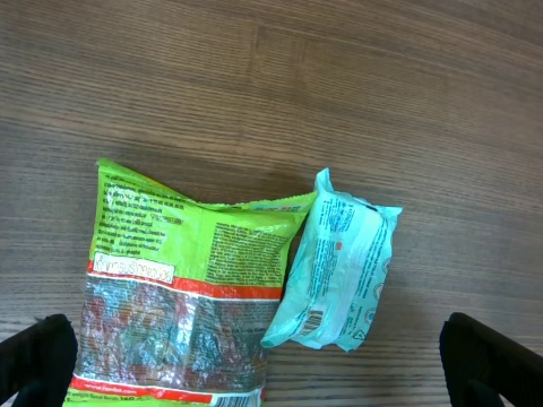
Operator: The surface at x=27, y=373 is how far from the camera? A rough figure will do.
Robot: ~7 centimetres
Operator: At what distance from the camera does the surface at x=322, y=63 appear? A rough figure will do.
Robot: ~28 centimetres
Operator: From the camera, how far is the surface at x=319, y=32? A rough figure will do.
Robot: ~28 centimetres
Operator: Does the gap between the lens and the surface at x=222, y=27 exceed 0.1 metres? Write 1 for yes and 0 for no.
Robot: 1
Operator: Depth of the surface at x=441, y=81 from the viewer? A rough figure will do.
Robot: ~31 centimetres
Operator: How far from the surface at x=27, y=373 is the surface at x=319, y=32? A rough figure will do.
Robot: ~28 centimetres
